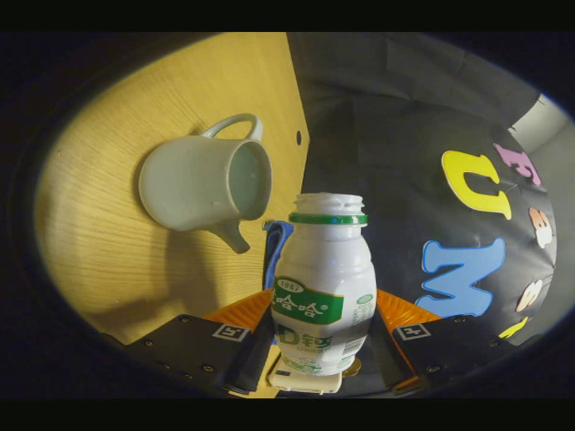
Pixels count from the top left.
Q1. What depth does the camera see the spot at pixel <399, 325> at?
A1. The spot at pixel <399, 325> sits about 2.4 inches away.

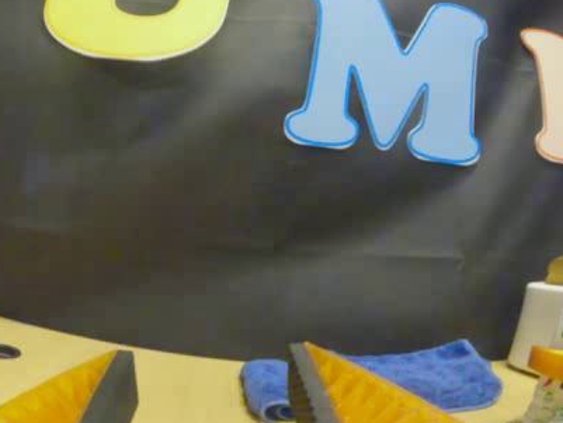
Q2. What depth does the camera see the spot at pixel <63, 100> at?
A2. The spot at pixel <63, 100> sits about 23.6 inches away.

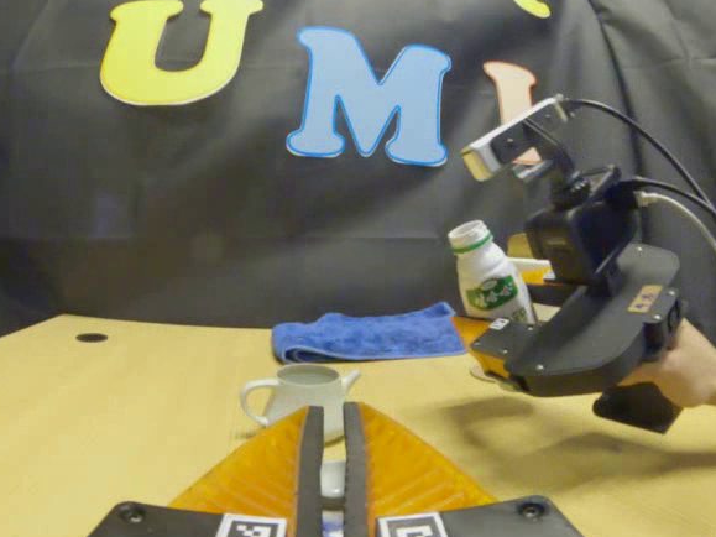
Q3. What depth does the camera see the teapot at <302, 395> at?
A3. The teapot at <302, 395> sits about 12.8 inches away.

